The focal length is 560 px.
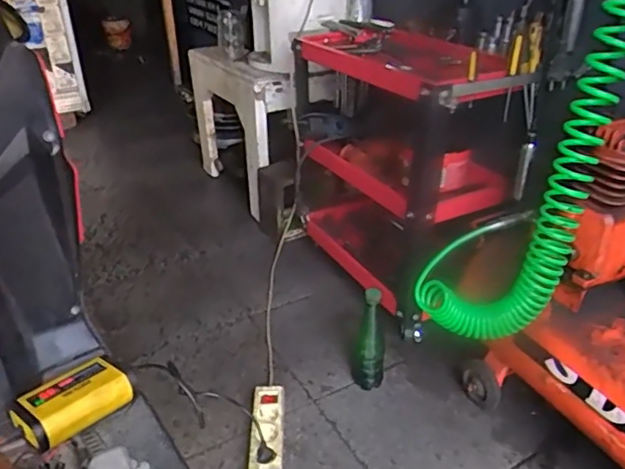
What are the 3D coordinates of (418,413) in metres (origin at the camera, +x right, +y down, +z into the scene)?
(0.194, 0.329, 1.026)

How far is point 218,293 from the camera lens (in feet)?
4.50

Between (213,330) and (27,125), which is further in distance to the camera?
(213,330)

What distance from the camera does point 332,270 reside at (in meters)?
1.38

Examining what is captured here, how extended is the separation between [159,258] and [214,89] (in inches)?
21.54

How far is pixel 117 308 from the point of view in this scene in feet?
4.43

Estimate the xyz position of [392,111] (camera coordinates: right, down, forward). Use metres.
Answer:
(0.176, -0.273, 1.236)

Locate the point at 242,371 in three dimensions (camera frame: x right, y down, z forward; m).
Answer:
(-0.142, 0.278, 1.138)

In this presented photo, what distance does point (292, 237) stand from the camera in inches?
60.79

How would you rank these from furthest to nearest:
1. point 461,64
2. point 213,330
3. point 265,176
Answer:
point 265,176, point 213,330, point 461,64

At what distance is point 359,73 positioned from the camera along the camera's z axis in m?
1.10

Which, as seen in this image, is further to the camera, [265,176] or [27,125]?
[265,176]

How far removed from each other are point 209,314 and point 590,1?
38.15 inches

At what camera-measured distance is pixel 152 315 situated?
1.30m

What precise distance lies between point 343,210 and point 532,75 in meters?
0.64

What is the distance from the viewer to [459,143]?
1181 millimetres

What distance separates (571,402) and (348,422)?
0.38 meters

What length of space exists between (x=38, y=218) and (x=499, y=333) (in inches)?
27.18

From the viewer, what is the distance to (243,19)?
1.67m

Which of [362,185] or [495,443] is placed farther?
[362,185]

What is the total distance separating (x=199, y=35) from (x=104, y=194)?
4.210ft

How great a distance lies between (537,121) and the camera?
910 mm

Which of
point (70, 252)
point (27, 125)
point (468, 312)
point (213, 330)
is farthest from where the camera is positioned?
point (213, 330)
